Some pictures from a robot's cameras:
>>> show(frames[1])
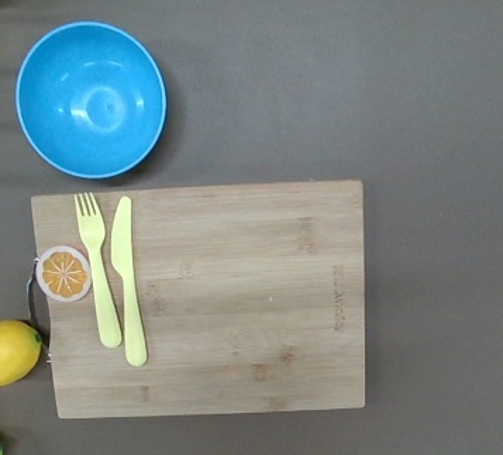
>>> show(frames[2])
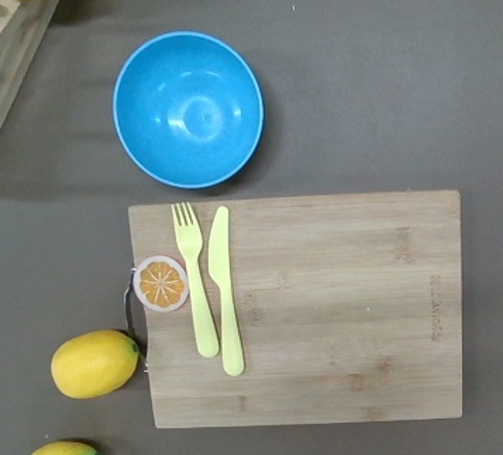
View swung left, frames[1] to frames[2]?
yes
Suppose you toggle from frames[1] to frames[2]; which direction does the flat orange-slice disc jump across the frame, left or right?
right
